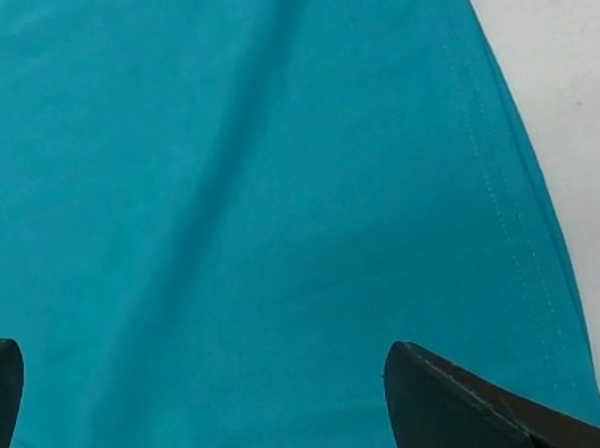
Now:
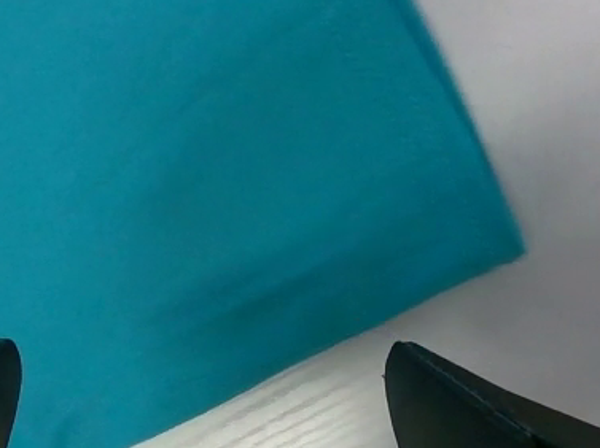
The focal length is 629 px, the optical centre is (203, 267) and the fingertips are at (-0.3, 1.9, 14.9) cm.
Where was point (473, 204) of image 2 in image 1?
[579, 385]
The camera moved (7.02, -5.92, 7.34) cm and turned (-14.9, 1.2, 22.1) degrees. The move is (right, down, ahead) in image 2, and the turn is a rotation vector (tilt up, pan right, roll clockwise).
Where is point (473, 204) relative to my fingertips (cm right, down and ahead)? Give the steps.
In image 1: (579, 385)
Lens distortion: small
Corrected for the turn = (579, 385) rotated by (14.9, -1.2, -22.1) degrees = (552, 76)
Parallax in y = 76 − 204 = -128 px
Pixels from centre = 76 − 267 = -191 px
Depth = (focal length × move down − pixels from centre × move ahead) ÷ parallax = (629 × (-5.92) − (-191) × 7.34) ÷ (-128) = (-3723.68 − (-1401.94)) ÷ (-128) = -2321.74 ÷ (-128) = 18.1 cm
Right of the camera = (x − centre x) × depth ÷ focal length = (473 − 203) × 18.1 ÷ 629 = 7.8 cm
Down from the camera = (y − centre y) × depth ÷ focal length = (204 − 267) × 18.1 ÷ 629 = -1.8 cm
Offset = (right, down, depth) − fingertips = (7.8, -1.8, 18.1) − (-0.3, 1.9, 14.9) = (8.1, -3.7, 3.2) cm
Is that point where the fingertips would close? no
